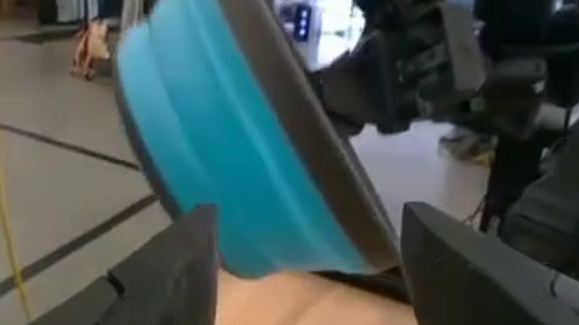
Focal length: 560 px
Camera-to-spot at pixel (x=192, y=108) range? 21.4 cm
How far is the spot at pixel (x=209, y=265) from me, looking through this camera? 9.3 cm
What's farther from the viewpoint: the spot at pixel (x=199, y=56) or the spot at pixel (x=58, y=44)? the spot at pixel (x=58, y=44)
